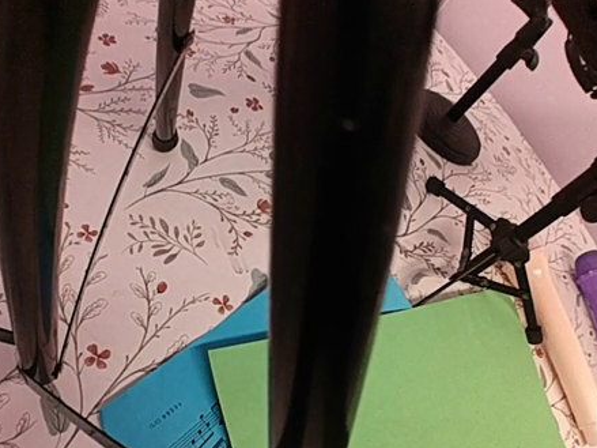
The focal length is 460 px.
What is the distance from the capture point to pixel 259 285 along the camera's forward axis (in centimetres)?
29.4

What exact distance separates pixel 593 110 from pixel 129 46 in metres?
0.67

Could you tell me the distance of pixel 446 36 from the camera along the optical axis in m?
0.80

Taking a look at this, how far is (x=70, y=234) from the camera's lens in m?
0.25

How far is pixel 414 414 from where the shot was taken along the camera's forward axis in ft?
0.94

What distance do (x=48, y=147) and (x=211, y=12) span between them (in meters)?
0.43

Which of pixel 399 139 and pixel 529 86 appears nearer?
pixel 399 139

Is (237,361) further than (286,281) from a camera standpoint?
Yes

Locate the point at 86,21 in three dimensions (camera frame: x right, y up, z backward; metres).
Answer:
(-0.032, 0.031, -0.061)

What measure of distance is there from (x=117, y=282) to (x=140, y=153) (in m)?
0.10

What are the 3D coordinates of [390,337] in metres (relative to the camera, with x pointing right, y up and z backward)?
(0.064, -0.078, -0.311)

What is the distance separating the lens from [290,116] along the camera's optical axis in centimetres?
3.6

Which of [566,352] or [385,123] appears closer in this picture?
[385,123]

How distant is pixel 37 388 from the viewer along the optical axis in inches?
7.34

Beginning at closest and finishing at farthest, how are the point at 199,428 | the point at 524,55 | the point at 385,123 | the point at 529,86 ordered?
the point at 385,123 < the point at 199,428 < the point at 524,55 < the point at 529,86

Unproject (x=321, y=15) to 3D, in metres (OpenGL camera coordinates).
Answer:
(0.002, 0.015, -0.031)

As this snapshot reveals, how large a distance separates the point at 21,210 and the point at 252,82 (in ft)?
1.15

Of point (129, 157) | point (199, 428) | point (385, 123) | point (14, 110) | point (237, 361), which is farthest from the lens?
point (129, 157)

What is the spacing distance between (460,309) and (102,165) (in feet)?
0.96

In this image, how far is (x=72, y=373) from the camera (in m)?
0.21

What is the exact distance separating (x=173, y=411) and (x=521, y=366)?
30.3 centimetres

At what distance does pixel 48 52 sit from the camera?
6.0cm

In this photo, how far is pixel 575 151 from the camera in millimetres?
661
